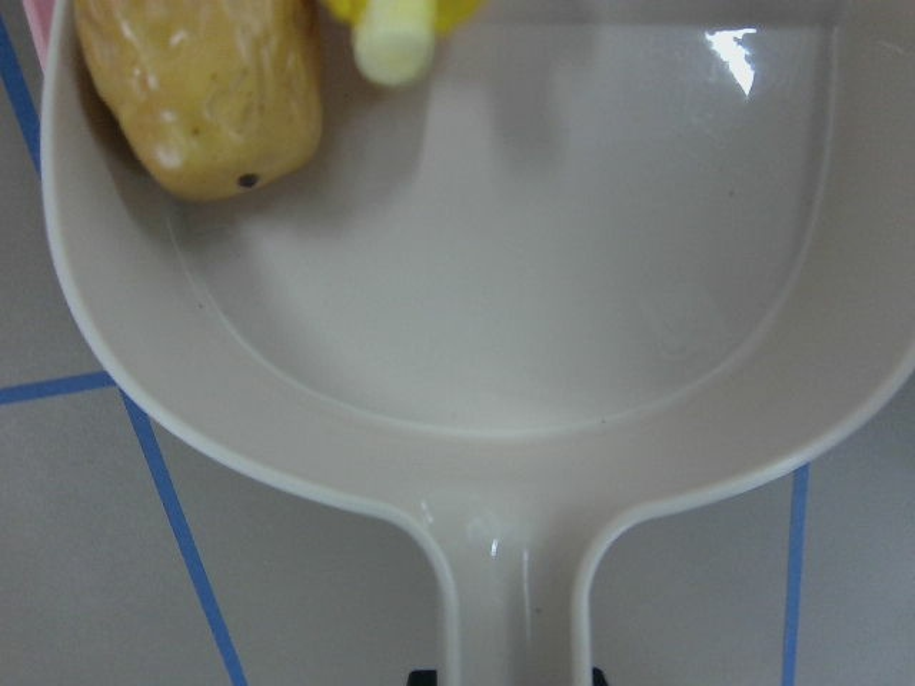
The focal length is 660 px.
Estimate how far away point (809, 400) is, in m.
0.164
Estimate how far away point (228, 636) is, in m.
0.446
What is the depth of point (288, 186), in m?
0.192
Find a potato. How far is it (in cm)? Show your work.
Pixel: (200, 93)
Opposite edges: (103, 100), (320, 100)
Apparent span = 320 - 103 = 217 px
Real span: about 5.5 cm
Distance from the camera = focal length * real span / apparent span = 660 * 5.5 / 217 = 16.7 cm
